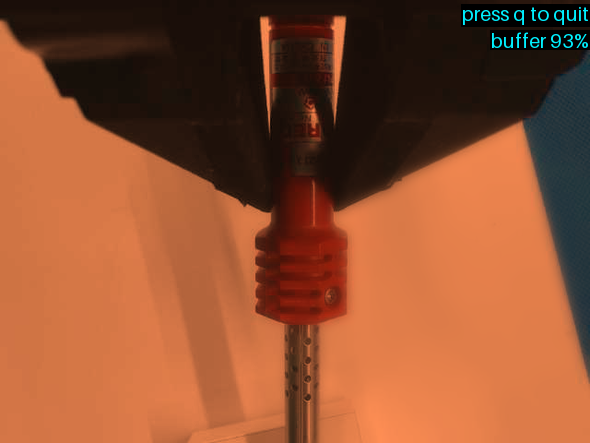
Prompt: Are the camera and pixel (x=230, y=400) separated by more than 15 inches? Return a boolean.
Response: false

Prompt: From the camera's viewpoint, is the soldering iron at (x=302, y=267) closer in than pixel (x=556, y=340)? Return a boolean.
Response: true

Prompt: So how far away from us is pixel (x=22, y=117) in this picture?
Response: around 8.2 inches

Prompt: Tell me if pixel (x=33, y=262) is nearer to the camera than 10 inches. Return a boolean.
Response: true

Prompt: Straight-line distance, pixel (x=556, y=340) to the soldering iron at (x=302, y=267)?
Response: around 4.5 inches

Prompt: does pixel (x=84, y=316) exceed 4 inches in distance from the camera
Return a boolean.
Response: true

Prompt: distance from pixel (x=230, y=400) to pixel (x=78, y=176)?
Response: around 3.7 inches

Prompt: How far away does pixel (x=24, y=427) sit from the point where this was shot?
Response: around 7.9 inches

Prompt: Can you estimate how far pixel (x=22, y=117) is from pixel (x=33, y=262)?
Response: around 2.0 inches

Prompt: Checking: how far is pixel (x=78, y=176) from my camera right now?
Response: around 8.2 inches

